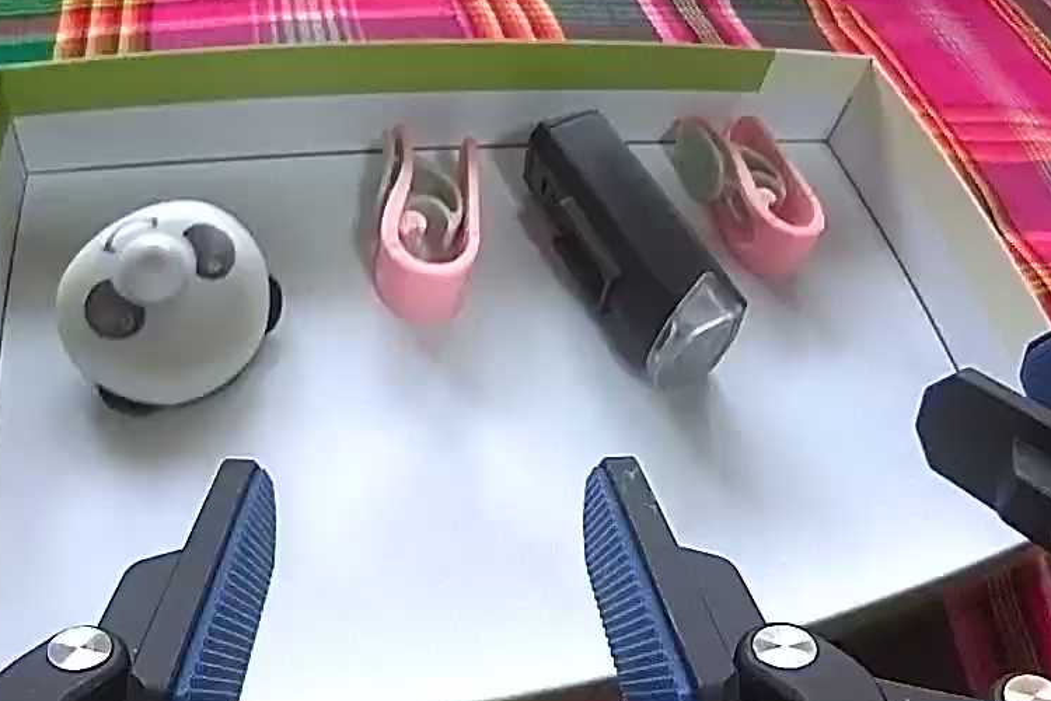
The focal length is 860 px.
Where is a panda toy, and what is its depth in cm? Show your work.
Location: (166, 299)
Endpoints: (72, 359), (259, 252)
Size in pixels = √((259 − 72)² + (359 − 252)²) = 215 px
Real size ≈ 4.5 cm
Depth = focal length × real size ÷ size in pixels = 860 × 4.5 ÷ 215 = 18.0 cm
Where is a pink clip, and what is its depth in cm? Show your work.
Location: (430, 211)
Endpoints: (375, 220), (477, 236)
Size in pixels = √((477 − 375)² + (236 − 220)²) = 103 px
Real size ≈ 2.3 cm
Depth = focal length × real size ÷ size in pixels = 860 × 2.3 ÷ 103 = 19.2 cm
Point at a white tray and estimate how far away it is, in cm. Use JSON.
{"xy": [423, 457], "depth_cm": 17.1}
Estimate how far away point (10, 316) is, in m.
0.18
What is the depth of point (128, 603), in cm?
8.6
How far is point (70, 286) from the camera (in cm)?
16.4
